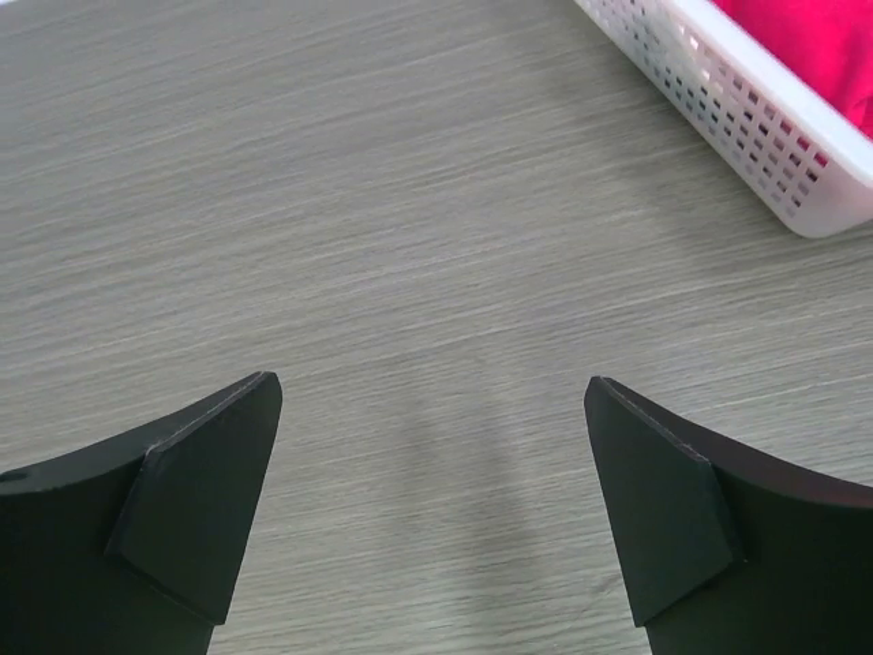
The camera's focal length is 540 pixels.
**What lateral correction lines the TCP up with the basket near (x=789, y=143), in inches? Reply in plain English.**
Measured sideways from the fingers, the position of the basket near (x=789, y=143) is 6.2 inches to the right.

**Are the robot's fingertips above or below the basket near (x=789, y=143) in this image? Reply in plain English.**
The robot's fingertips appear below the basket near (x=789, y=143) in the image.

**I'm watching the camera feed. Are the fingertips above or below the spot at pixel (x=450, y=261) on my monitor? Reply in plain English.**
The fingertips appear below the spot at pixel (x=450, y=261) in the picture.

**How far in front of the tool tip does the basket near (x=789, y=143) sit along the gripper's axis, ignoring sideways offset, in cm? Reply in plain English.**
In the gripper's forward direction, the gap from the tips to the basket near (x=789, y=143) measures 13.1 centimeters.

